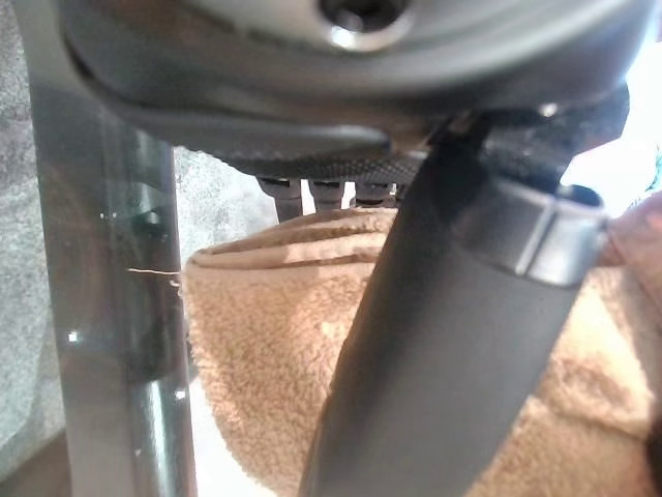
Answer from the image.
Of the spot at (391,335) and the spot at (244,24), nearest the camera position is the spot at (244,24).
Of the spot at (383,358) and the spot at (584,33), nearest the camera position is the spot at (584,33).
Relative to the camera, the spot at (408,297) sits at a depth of 6.2 cm.
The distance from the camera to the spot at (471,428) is 6.4 cm.
